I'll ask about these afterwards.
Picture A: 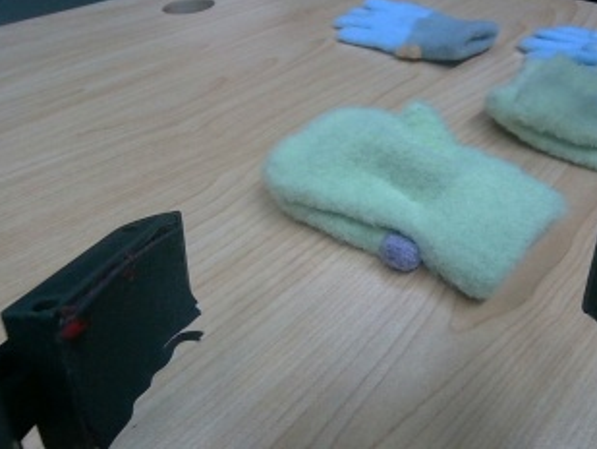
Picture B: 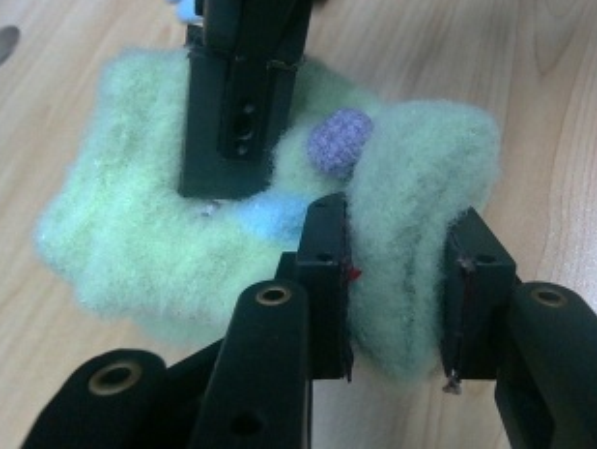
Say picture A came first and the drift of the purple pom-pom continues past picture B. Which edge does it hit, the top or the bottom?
The top
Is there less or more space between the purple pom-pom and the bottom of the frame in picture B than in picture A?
More
